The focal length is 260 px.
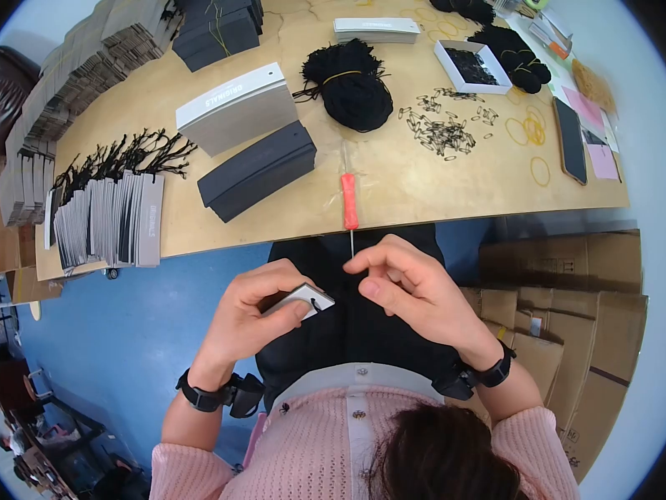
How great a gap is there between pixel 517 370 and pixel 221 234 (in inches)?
16.47

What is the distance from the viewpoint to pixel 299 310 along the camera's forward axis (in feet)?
0.719

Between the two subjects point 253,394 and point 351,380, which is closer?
point 253,394

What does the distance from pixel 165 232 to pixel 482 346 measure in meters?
0.409

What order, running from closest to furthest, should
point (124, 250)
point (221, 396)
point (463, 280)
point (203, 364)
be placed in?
point (203, 364) → point (221, 396) → point (124, 250) → point (463, 280)

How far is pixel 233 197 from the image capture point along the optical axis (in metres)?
0.256

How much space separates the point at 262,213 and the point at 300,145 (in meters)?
0.099

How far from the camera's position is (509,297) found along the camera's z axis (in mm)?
671

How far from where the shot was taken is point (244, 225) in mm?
296

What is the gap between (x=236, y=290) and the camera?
21.4 centimetres

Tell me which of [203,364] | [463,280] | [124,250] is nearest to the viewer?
[203,364]

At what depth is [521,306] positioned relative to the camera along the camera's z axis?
632mm

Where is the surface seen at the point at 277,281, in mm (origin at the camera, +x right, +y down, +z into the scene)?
(-47, 26, 212)

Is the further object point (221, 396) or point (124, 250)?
point (124, 250)

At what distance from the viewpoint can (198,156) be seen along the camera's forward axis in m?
0.302

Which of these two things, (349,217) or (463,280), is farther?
(463,280)

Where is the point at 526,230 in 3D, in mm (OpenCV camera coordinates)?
(767, -81, 798)

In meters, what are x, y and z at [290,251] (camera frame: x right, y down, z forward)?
(-0.080, 0.002, 0.480)

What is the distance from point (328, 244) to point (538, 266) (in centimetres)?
74.2

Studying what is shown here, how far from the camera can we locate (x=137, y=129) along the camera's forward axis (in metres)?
0.310

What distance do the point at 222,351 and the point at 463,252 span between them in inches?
42.36

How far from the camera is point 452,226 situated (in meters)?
1.037

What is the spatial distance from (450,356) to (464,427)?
4.32 inches
